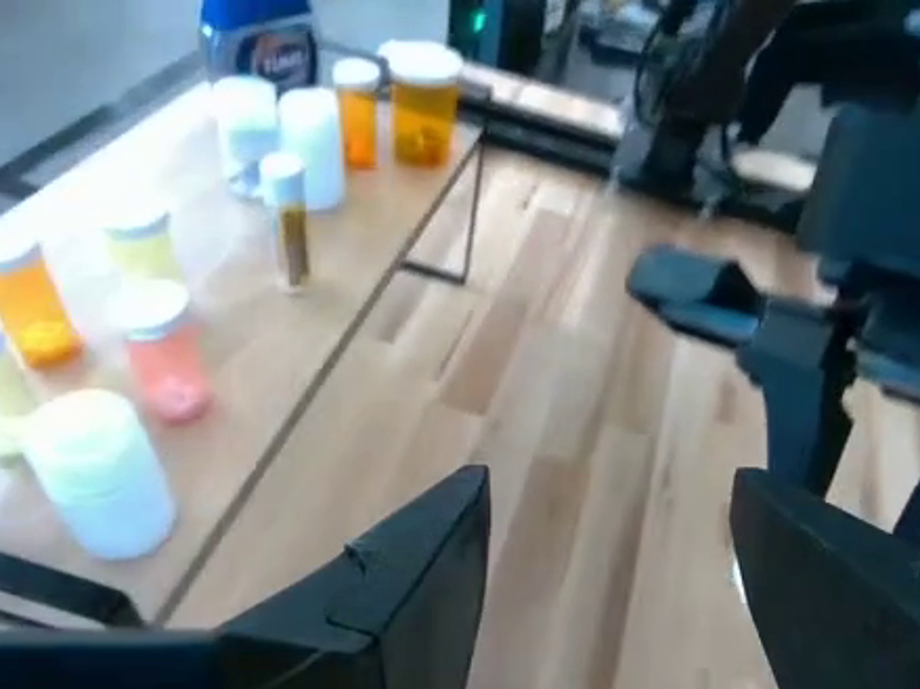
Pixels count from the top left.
After going 0.8 m forward, am I still short of the blue-capped bottle?
no
sideways move needed to align with the white cap located at (149,302)? Reply in plain English.
Just about 0.164 m to the left.
What is the forward (approach-axis) distance from the jaw tips to the white cap located at (149,302)? Reply in plain English.
About 0.149 m.
How much do I need to move up or down, in my own frame, to center the gripper on the blue-capped bottle? Reply in plain English.
Just 0.103 m up.
which way to nudge the arm for the blue-capped bottle, left or right
Reply in plain English.
Left, as far as I can tell.
